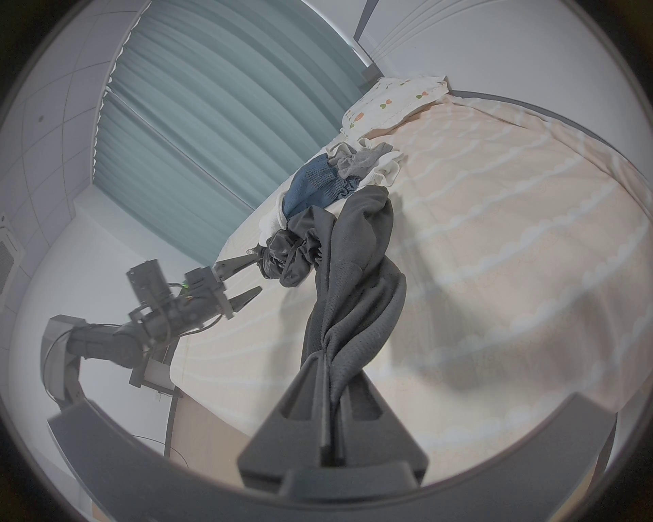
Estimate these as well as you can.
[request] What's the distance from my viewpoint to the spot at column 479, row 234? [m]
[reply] about 0.17 metres
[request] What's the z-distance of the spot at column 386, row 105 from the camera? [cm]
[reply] about 46 centimetres
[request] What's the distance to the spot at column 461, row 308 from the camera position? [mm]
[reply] about 150 millimetres
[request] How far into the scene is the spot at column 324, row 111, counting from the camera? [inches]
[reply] about 46 inches
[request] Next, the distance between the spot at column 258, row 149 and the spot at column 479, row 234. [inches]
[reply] about 69 inches
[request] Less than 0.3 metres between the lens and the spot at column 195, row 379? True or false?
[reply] false
